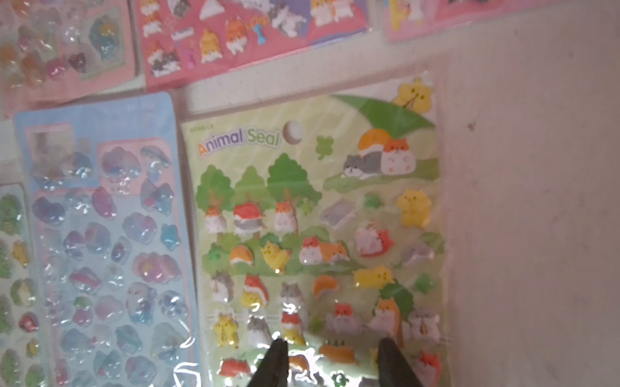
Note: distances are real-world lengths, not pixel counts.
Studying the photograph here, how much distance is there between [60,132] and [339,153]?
140 millimetres

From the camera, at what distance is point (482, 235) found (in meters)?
0.086

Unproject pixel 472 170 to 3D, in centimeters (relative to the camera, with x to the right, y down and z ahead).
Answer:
(5.2, -0.7, 8.6)

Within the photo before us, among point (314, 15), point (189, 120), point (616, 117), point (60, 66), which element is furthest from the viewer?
point (60, 66)

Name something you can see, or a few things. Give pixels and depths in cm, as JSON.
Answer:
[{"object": "yellow-green sheet", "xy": [321, 227], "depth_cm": 10.5}]

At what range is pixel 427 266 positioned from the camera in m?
0.092

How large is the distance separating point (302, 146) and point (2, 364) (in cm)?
21.3

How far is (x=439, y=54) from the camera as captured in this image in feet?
0.286

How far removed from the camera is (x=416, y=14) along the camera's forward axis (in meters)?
0.089

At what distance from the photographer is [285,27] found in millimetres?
105

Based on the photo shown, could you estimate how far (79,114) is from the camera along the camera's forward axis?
143mm

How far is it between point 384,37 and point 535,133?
5.5cm

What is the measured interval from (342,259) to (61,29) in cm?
16.5

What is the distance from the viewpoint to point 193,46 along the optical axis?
4.67 inches

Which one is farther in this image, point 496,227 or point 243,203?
point 243,203

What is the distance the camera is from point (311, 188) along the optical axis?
10.5cm

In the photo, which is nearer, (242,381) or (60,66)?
(242,381)

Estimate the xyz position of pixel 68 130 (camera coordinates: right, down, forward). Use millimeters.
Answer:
(-115, -28, 145)
